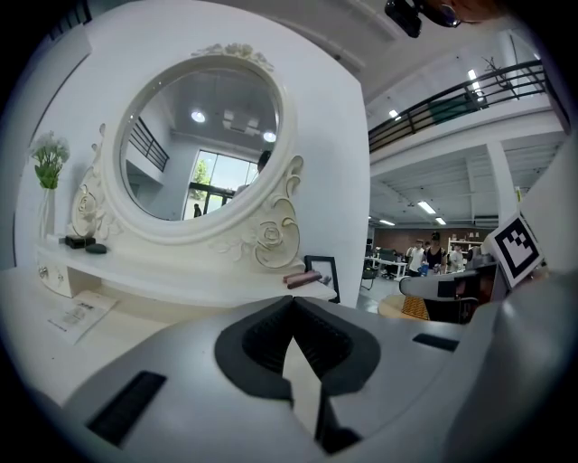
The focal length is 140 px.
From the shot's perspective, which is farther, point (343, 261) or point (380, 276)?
point (380, 276)

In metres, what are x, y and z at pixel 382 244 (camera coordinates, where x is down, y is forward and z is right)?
(0.548, 4.387, 3.344)

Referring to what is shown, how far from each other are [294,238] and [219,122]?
1.288 feet

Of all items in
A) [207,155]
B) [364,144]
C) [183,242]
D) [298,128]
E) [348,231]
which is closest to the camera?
[183,242]

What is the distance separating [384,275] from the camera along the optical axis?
170.60 inches

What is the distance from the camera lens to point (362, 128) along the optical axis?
1.818 ft

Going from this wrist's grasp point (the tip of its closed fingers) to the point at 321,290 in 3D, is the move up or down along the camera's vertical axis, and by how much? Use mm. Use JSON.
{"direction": "down", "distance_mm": 73}

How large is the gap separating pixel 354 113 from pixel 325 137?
32.9cm

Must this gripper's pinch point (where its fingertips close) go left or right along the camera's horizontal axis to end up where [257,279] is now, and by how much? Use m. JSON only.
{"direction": "left", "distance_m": 0.078}

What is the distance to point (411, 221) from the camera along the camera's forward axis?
3.95 metres

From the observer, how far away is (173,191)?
0.860ft

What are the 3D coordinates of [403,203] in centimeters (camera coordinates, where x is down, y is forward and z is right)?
(-77.7, 339.1, 341.0)

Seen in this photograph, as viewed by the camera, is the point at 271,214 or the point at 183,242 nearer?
the point at 183,242

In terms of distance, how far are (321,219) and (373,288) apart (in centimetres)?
392.4

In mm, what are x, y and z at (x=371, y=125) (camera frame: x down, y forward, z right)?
(-2358, 2352, 1831)

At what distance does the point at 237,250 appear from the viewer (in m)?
0.30

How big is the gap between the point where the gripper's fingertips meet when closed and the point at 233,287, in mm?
162

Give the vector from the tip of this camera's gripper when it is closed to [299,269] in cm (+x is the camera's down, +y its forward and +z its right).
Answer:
(5.3, 24.9, 1.6)

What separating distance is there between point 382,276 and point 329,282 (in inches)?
213.36

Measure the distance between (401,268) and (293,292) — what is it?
17.638ft

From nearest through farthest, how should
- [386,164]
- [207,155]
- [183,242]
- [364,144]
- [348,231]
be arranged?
[183,242]
[207,155]
[348,231]
[364,144]
[386,164]

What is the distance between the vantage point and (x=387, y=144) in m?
2.19

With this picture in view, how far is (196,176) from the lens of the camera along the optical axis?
28.5cm

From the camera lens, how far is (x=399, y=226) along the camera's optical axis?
4.28m

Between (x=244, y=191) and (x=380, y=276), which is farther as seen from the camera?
(x=380, y=276)

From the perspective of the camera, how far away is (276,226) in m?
0.33
